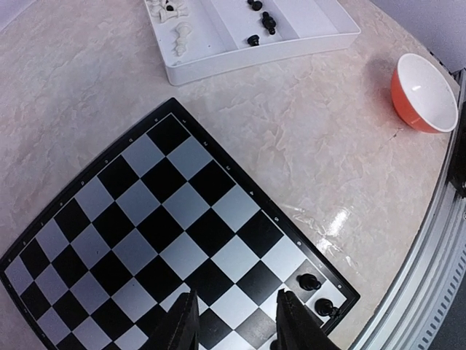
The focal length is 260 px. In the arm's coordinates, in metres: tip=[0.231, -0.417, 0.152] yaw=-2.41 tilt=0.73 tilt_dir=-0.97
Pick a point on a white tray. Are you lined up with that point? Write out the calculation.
White tray: pixel (311, 25)
Where the gripper would land if it went straight down: (219, 271)
Gap right in the picture ≈ 0.132 m
Gap up in the picture ≈ 0.317 m
Picture right, in the arm's axes = (cos(yaw), sin(yaw)) = (cos(-2.41), sin(-2.41)) = (-0.744, -0.668)
Picture up, in the arm's axes = (-sin(yaw), cos(yaw)) = (0.668, -0.744)
Move = gap right · picture right + gap up · picture up = 0.132 · (-0.744, -0.668) + 0.317 · (0.668, -0.744) = (0.114, -0.324) m
Goal = tip + move = (0.231, -0.417) + (0.114, -0.324) = (0.345, -0.741) m
Distance to move = √(0.114² + (-0.324)²) = 0.343 m
Lined up (within 0.02 m)? 0.343 ≥ 0.02, so no
